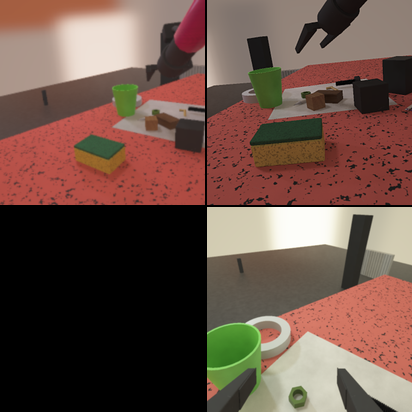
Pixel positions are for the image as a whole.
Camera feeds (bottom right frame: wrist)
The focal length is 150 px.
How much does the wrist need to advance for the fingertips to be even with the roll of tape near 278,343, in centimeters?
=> 17.8 centimeters along the approach axis.
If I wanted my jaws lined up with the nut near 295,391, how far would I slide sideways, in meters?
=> That's 0.011 meters to the left.
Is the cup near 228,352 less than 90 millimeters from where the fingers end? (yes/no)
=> No
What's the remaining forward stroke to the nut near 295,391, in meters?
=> Approximately 0.107 meters.
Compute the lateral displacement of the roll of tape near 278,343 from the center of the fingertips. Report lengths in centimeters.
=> It comes to 5.1 centimeters to the left.
